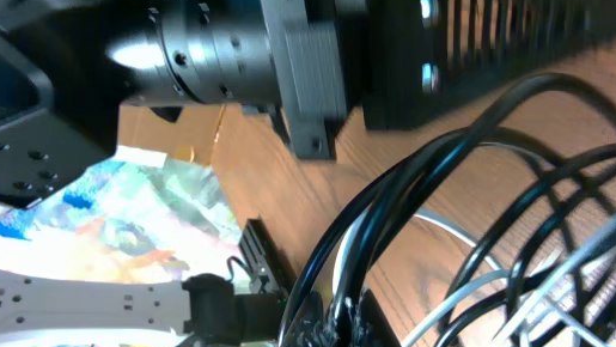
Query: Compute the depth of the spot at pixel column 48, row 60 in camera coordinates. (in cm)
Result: 15
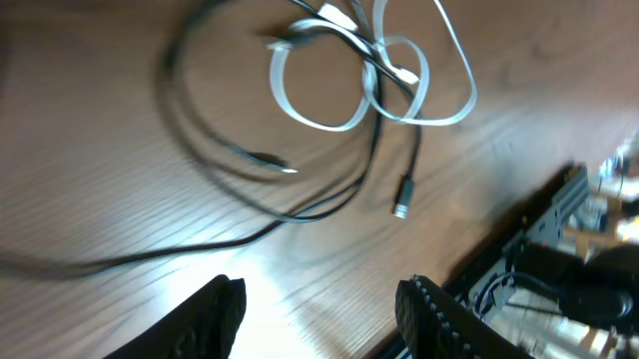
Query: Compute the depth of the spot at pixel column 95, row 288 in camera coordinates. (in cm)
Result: 22
